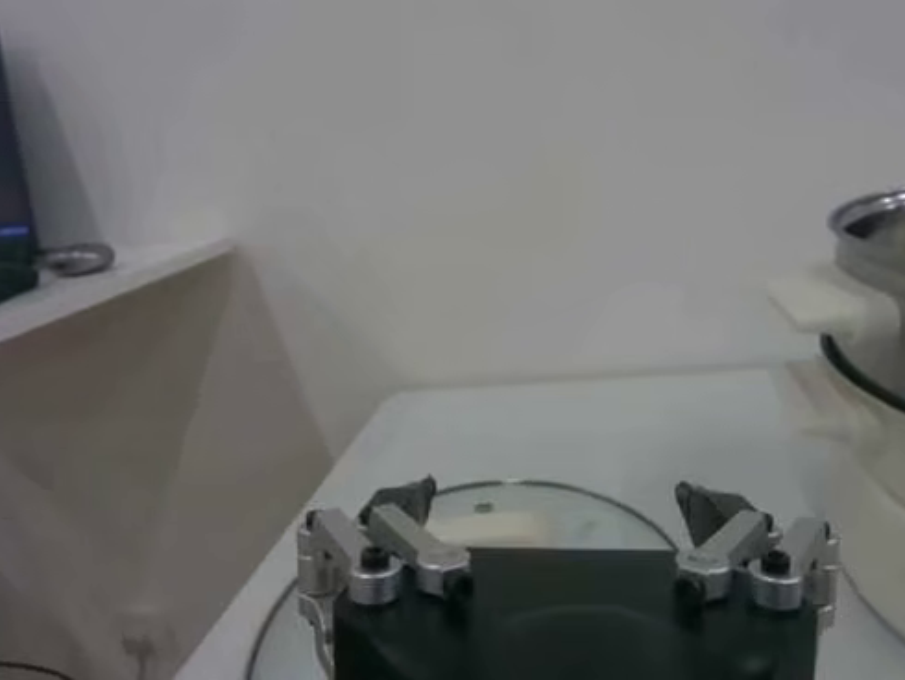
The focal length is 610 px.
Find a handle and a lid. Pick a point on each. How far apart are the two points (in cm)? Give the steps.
Handle: at (830, 305), depth ≈ 29.6 cm
Lid: at (558, 516), depth ≈ 48.4 cm
Difference in the image plane ≈ 20.0 cm
Depth difference = 48.4 - 29.6 = 18.8 cm
Distance = √(difference in the image plane² + depth difference²) = √(20.0² + 18.8²) = 27.4 cm
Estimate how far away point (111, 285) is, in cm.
56.9
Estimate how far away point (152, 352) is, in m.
0.805
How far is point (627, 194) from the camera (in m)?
0.656
